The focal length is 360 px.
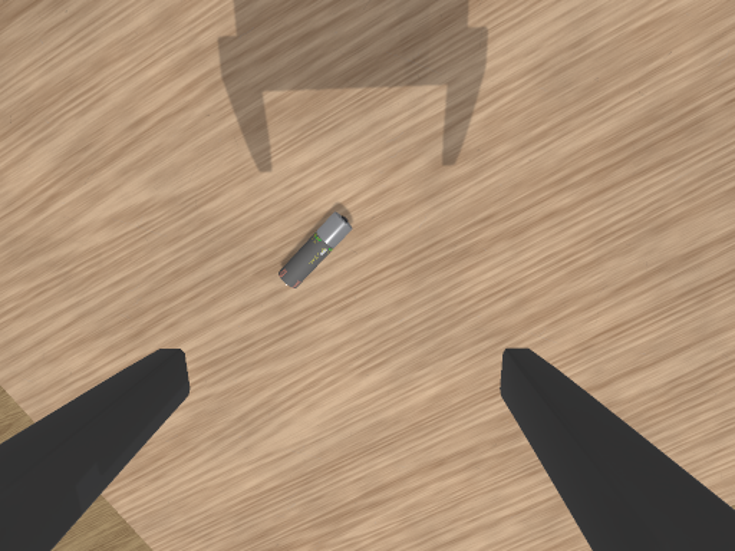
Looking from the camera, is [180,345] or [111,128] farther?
[180,345]

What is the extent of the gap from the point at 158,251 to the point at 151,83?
9.3 cm

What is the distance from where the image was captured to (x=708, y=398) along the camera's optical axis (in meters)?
0.250

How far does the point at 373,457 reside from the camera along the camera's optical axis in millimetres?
258

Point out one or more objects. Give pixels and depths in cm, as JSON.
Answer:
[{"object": "battery", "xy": [315, 250], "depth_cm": 20.4}]

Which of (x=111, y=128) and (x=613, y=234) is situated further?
(x=613, y=234)

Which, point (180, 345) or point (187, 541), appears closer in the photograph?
point (180, 345)

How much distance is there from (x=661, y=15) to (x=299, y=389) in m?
0.299

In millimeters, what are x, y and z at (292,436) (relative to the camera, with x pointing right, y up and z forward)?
(-53, -113, 252)

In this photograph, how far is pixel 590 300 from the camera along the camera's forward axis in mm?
230

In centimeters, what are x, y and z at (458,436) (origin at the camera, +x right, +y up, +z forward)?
(6.5, -11.4, 25.5)

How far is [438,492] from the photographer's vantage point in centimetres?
26.7

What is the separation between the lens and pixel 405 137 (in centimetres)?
20.3

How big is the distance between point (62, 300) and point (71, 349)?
0.033m

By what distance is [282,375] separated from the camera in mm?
240

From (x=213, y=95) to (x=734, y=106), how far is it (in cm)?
29.1

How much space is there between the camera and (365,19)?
0.188 meters

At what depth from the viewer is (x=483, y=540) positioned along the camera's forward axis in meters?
0.279
